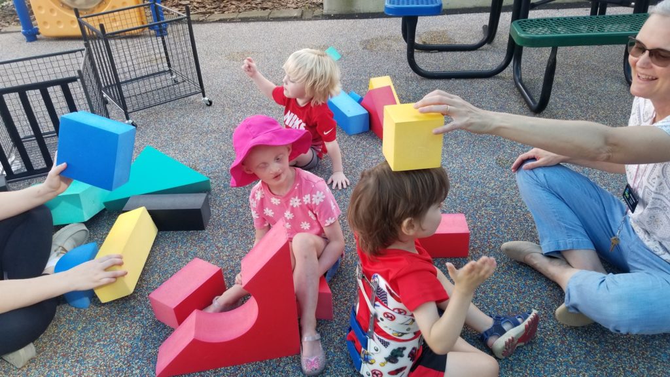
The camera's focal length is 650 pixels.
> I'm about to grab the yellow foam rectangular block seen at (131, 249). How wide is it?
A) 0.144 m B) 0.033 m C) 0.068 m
A)
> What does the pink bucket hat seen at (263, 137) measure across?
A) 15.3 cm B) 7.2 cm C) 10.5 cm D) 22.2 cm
D)
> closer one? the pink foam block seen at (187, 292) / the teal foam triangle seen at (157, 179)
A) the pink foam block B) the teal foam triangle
A)
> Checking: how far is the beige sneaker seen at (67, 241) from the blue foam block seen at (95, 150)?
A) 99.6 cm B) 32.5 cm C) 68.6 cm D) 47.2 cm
D)
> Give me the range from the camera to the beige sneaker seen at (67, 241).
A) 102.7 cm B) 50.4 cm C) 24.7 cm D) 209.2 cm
D)
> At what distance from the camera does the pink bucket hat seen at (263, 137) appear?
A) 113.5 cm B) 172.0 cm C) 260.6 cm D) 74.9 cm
B)
